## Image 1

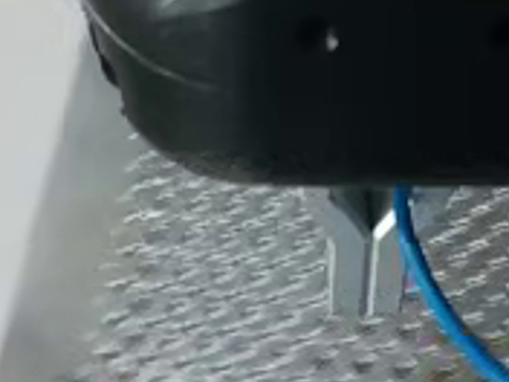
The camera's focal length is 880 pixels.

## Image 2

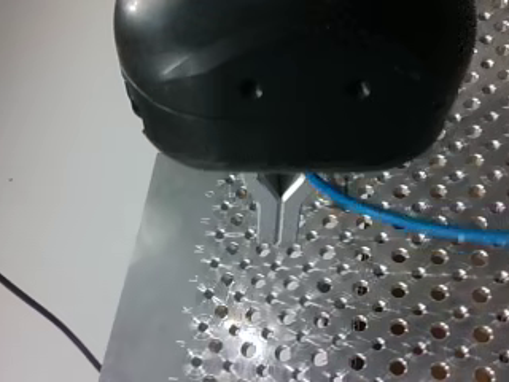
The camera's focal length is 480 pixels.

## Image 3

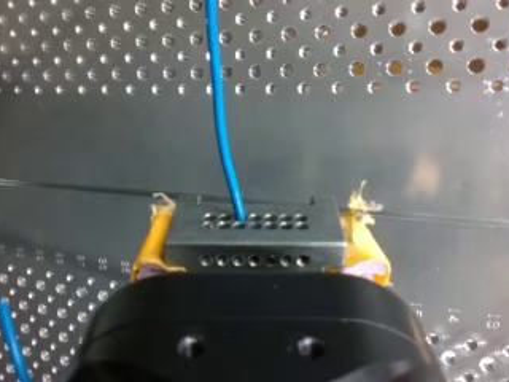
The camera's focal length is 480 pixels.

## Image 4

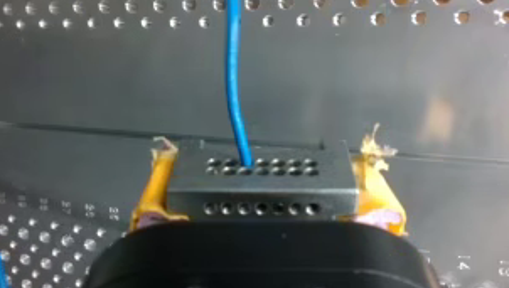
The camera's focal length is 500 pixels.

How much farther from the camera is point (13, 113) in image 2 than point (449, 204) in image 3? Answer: 121.4 centimetres
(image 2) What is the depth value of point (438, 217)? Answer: 27.7 centimetres
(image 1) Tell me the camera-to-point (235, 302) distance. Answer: 45.4 centimetres
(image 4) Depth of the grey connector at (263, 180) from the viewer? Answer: 11.2 centimetres
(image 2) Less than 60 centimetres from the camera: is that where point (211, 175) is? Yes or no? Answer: Yes
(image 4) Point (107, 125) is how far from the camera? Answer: 33.3 centimetres
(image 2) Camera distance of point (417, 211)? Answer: 28.5 centimetres
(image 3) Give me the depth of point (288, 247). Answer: 10.9 centimetres
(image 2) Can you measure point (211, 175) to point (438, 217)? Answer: 14.7 centimetres
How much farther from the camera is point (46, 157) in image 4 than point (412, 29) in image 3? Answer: 10.4 centimetres
